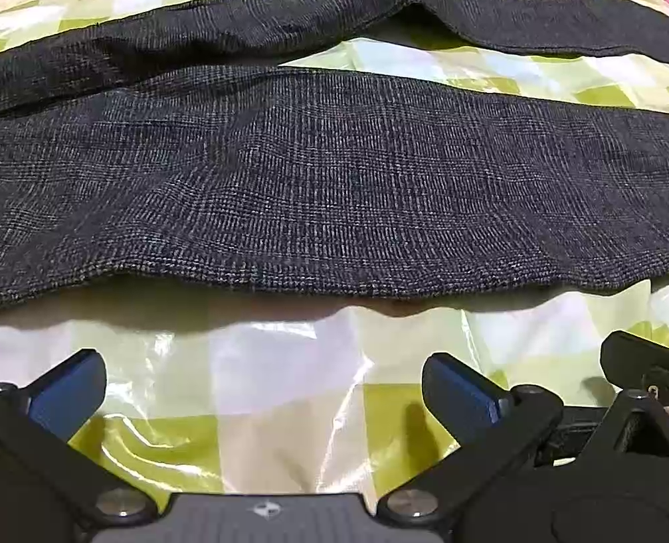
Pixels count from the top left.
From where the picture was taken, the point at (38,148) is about 10.0 inches away.
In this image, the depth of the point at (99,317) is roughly 7.2 inches.
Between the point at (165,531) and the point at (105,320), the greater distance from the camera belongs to the point at (105,320).
